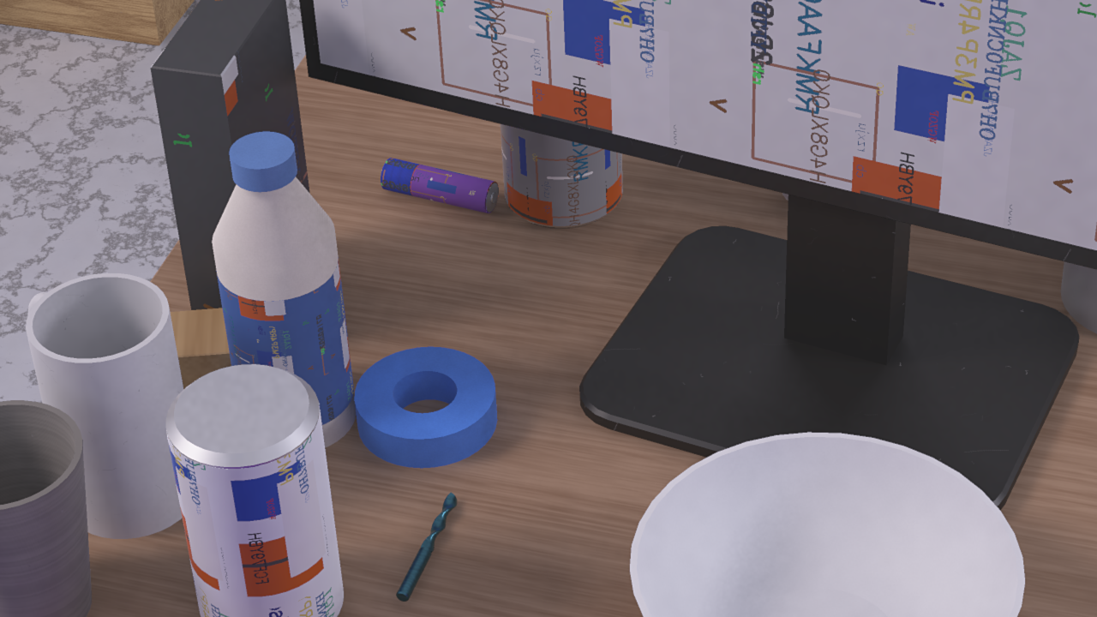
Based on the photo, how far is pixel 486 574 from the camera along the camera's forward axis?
1.122 metres

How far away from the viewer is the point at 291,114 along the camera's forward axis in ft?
4.074

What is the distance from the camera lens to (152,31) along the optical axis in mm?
3043

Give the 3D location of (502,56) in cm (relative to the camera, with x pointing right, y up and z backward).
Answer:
(-2.3, 12.4, -119.1)

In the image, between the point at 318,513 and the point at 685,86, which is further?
the point at 685,86

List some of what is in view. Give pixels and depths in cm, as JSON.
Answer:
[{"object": "mug", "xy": [113, 393], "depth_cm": 109.4}, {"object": "can", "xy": [255, 494], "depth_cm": 102.2}]

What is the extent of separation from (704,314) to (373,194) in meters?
0.221

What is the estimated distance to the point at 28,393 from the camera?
2.539 m

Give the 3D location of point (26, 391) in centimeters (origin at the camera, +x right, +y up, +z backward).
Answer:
(-54.9, -8.7, -254.3)

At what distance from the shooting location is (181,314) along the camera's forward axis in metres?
1.223

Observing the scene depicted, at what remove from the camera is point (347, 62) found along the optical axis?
124.0 cm

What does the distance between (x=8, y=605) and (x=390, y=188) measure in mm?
373

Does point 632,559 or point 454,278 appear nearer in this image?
point 632,559

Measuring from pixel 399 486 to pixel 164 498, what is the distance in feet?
0.371

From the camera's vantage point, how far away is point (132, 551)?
1.143 meters

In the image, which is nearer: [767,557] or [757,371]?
[767,557]

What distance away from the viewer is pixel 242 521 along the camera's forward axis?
3.383 feet

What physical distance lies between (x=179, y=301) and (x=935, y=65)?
0.439m
